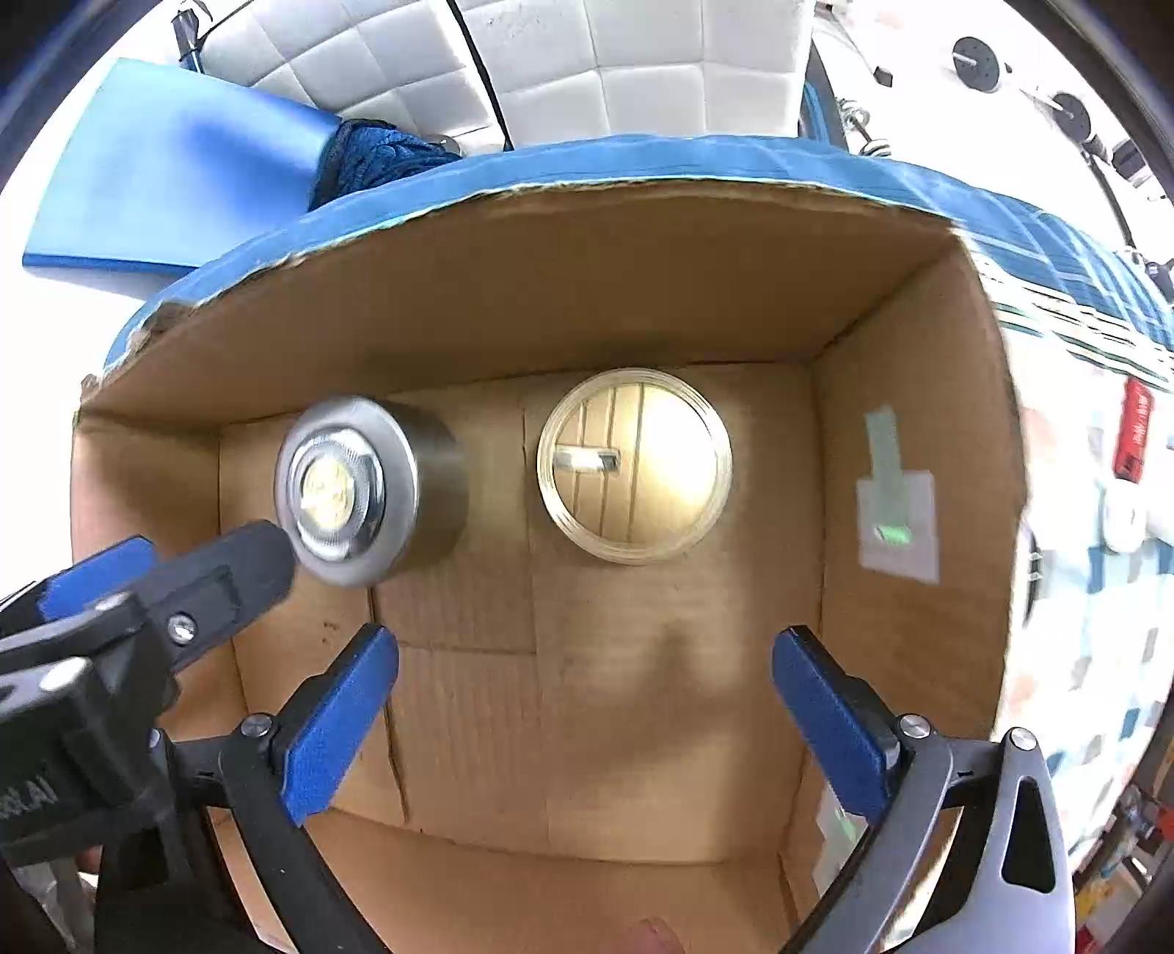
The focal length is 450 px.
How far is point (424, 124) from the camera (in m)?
0.475
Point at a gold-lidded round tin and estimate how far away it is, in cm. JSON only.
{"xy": [633, 452], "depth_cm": 14.1}
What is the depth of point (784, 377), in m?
0.160
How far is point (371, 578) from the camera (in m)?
0.136
